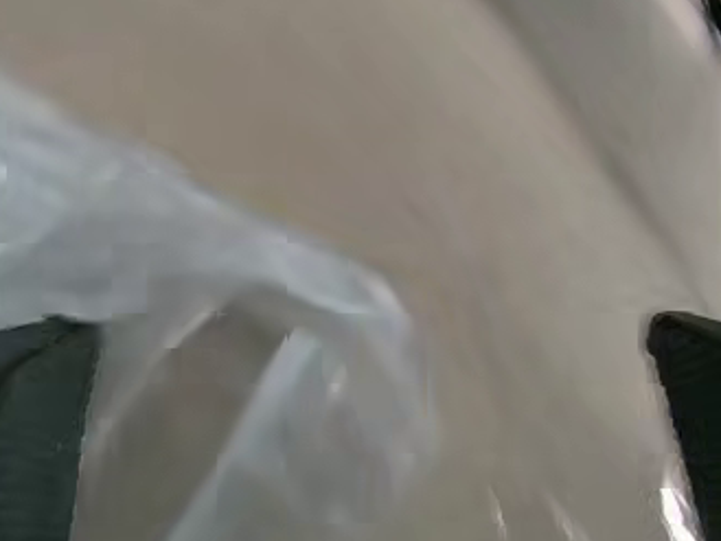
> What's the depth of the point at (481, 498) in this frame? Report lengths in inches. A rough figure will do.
5 inches
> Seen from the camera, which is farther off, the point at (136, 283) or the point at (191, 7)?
The point at (191, 7)
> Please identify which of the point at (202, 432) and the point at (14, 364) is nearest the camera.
The point at (14, 364)
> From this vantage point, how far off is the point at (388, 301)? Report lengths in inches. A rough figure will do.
5 inches
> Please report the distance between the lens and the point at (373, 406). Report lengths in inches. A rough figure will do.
5 inches
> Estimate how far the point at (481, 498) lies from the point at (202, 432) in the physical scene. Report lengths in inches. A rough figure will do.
2 inches
